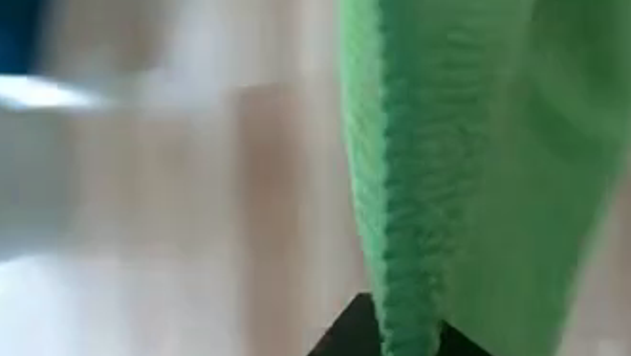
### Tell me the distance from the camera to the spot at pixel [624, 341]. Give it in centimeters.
22.0

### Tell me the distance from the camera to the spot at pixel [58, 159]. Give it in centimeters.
37.3

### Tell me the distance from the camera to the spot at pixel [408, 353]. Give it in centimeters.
8.2

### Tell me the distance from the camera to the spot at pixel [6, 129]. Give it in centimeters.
35.0

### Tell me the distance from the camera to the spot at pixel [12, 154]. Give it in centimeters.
34.5

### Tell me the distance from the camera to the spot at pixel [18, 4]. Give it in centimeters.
36.9

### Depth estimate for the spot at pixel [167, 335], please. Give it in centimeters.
33.6

